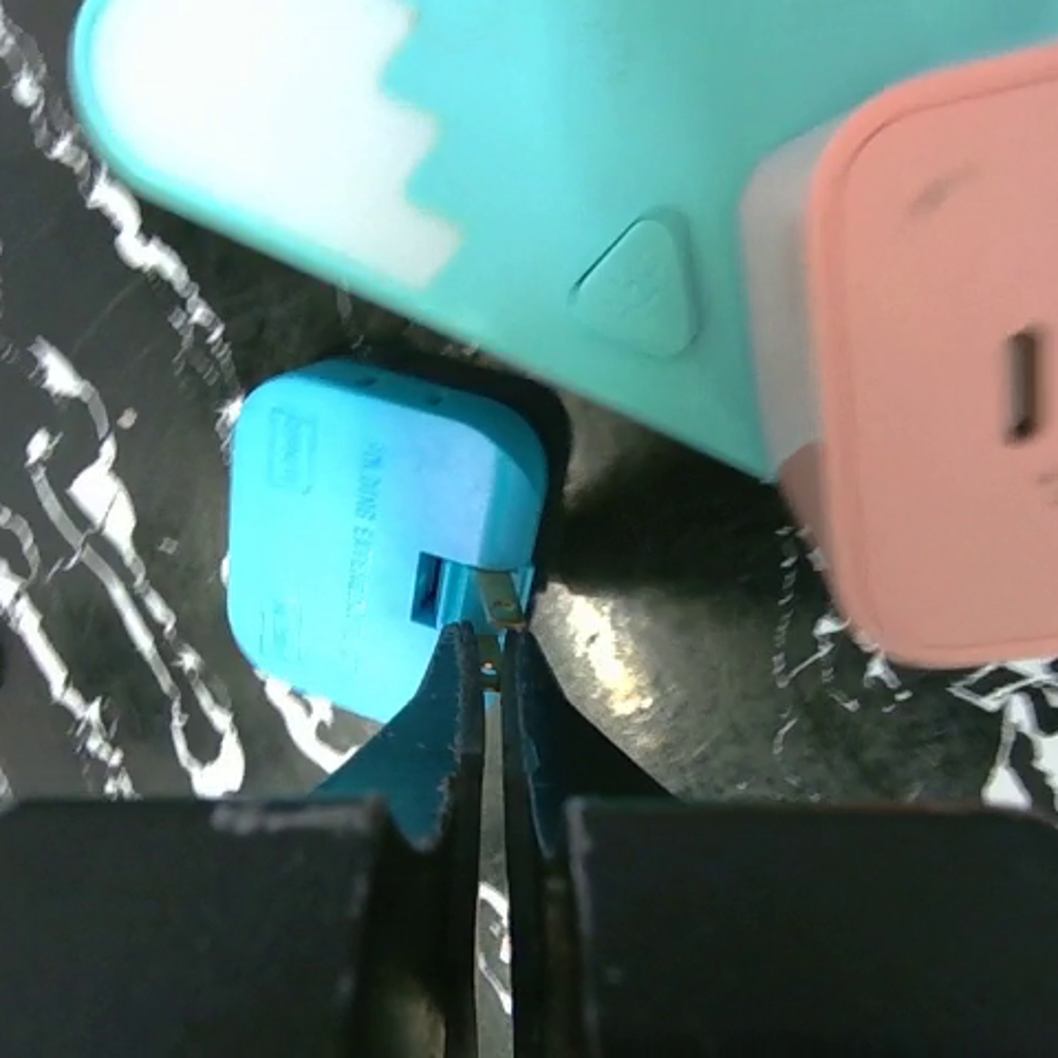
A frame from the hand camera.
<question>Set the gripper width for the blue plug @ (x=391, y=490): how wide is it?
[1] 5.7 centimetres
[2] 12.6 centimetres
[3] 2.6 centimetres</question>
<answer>[1] 5.7 centimetres</answer>
